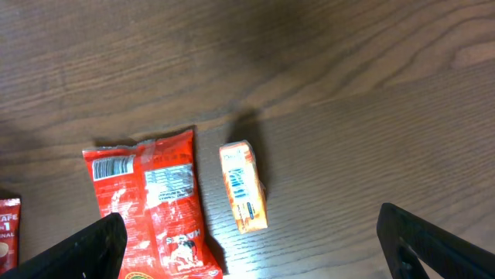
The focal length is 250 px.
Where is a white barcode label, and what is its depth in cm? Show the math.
Position in the image: (110, 167)
Opposite edges: (92, 170), (132, 162)
Size in the image = √((132 - 92)² + (170 - 162)²) = 41 px
Real size ≈ 3.9 cm
Distance = focal length × real size / size in the image = 250 × 3.9 / 41 = 23.8 cm
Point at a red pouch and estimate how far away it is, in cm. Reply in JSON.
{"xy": [141, 173], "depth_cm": 23.2}
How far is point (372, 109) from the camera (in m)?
0.255
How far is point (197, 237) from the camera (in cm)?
23.9
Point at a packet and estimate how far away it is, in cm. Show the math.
Position in the image: (241, 180)
Opposite edges: (232, 143), (255, 230)
Size in the image = √((255 - 232)² + (230 - 143)²) = 90 px
Real size ≈ 7.6 cm
Distance = focal length × real size / size in the image = 250 × 7.6 / 90 = 21.1 cm
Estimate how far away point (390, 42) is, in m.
0.255
